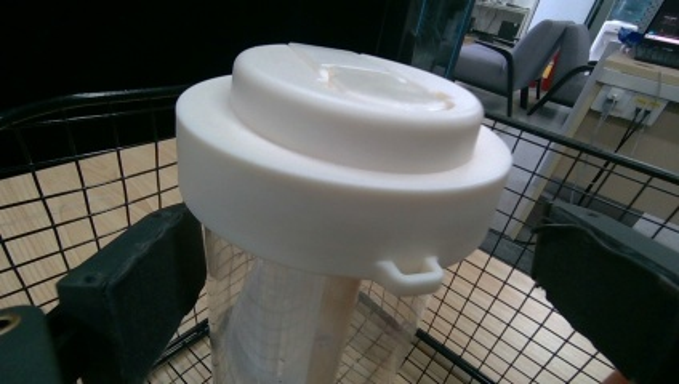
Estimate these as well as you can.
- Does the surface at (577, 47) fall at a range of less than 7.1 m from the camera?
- Yes
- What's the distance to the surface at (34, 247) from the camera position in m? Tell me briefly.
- Approximately 0.262 m.
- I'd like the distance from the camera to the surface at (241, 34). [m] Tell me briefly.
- Around 1.202 m.
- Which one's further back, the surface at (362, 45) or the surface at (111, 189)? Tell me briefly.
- The surface at (362, 45) is deeper.
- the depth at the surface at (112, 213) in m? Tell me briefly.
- About 0.304 m.
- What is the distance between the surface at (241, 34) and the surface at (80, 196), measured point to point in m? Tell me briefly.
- roughly 1.047 m
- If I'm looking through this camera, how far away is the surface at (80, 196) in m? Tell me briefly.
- 0.318 m from the camera.
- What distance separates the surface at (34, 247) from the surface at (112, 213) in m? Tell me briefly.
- It's about 0.058 m.
